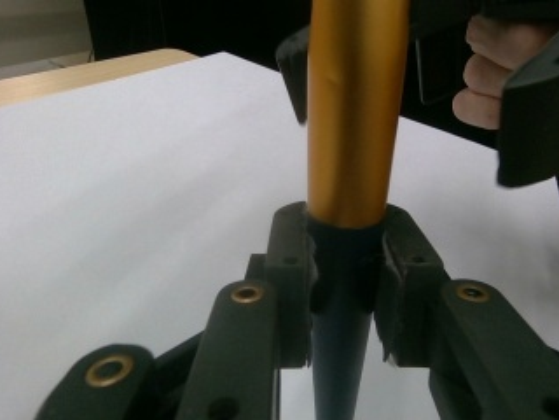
| depth of the spot at <365, 294> | 9 cm |
| depth at the spot at <123, 305> | 21 cm |
| lens-to-spot at <156, 21> distance | 133 cm |
| distance camera to the spot at <507, 286> | 26 cm |
